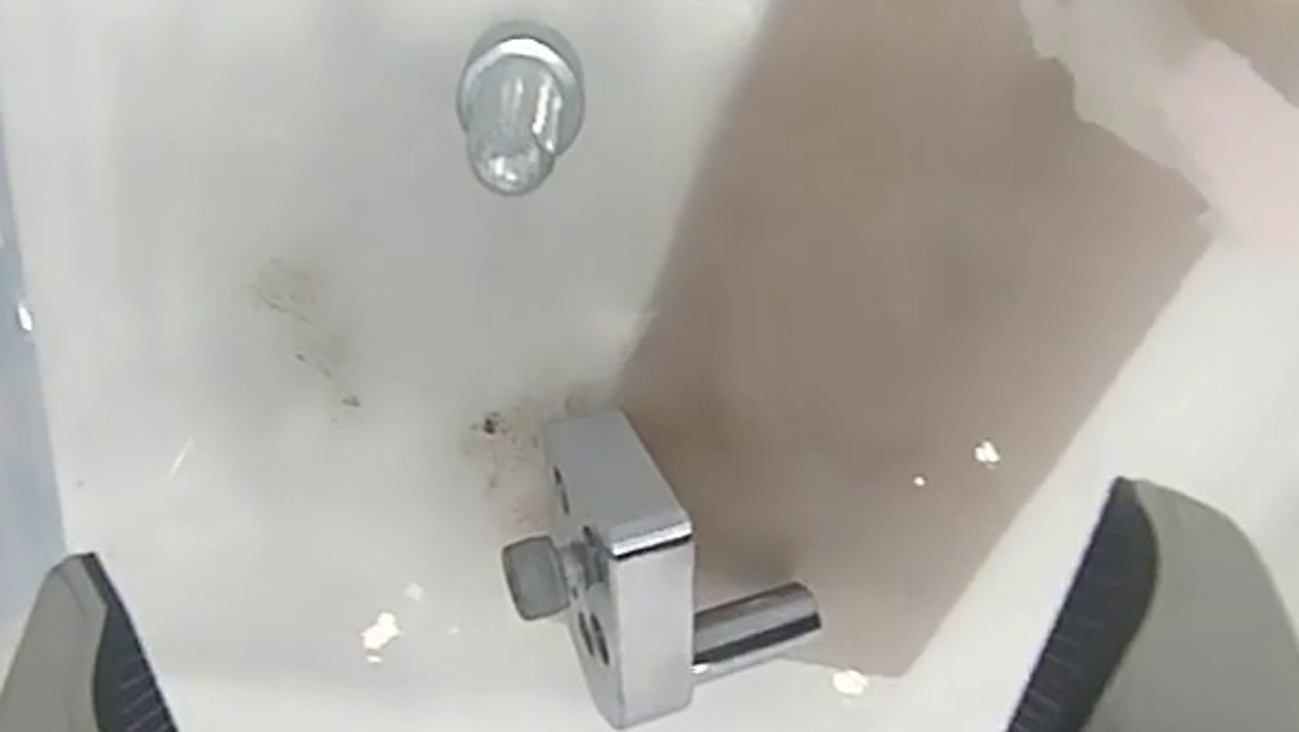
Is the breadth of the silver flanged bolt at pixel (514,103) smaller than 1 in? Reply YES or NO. YES
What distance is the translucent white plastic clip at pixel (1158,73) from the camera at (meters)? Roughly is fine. 0.11 m
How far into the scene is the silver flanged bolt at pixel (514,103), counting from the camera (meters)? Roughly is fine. 0.11 m
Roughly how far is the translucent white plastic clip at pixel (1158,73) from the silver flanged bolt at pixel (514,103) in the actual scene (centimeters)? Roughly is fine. 7 cm
